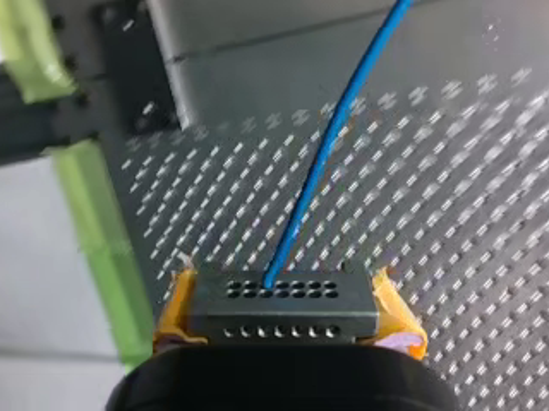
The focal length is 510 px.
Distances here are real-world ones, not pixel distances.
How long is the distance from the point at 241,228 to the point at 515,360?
22.2cm

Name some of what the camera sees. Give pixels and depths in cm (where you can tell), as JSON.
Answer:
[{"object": "blue cable", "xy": [326, 154]}, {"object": "dark grey connector", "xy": [283, 310], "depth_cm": 10.9}]

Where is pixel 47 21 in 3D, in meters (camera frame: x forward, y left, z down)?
(0.397, 0.172, -0.140)

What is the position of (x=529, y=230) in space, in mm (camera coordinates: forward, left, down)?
(339, -166, 16)

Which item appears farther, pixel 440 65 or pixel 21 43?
pixel 21 43

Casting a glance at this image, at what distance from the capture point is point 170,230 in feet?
1.397

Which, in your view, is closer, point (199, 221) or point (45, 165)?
point (199, 221)

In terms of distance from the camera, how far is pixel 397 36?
0.326 m

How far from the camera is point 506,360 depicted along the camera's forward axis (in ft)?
1.219

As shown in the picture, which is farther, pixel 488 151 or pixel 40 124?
pixel 40 124

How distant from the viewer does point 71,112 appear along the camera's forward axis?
418 mm

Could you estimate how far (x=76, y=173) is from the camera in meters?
0.437

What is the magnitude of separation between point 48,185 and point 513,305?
384 millimetres

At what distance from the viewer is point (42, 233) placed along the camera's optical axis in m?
0.473

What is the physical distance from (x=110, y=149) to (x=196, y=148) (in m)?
0.077

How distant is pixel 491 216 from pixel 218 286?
0.273m

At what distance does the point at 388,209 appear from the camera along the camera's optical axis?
36.4 cm

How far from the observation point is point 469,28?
312 mm
